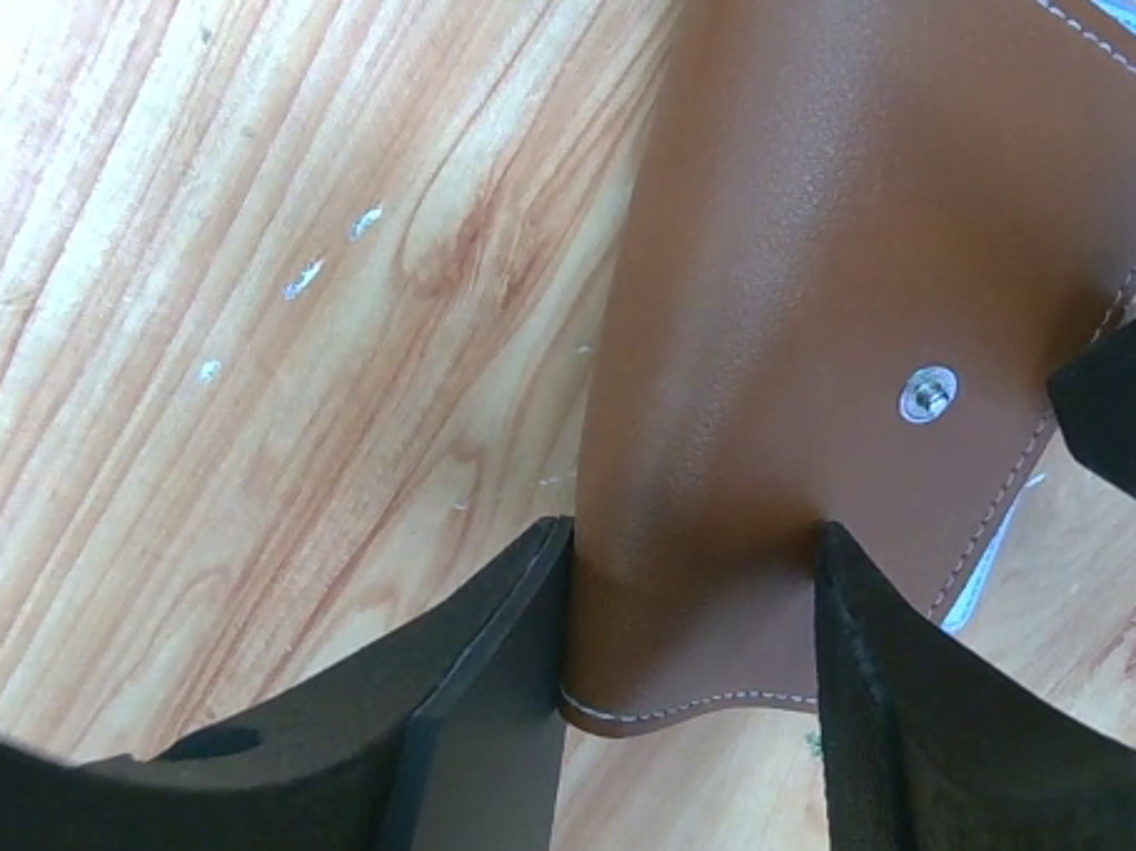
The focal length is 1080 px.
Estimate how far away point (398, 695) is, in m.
0.084
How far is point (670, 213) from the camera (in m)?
0.131
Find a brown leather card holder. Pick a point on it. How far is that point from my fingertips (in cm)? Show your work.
Where the fingertips would meet: pixel (689, 544), depth: about 14.9 cm
Brown leather card holder: pixel (930, 145), depth: about 13.3 cm
Ahead = object depth - fingertip depth = 13.3 - 14.9 = -1.6 cm
Right of the fingertips: about 3.0 cm
Down from the fingertips: about -5.1 cm
Distance = sqrt(ahead^2 + right^2 + down^2) = sqrt((-1.6)^2 + 3.0^2 + (-5.1)^2) = 6.1 cm
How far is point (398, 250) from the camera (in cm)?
13.8
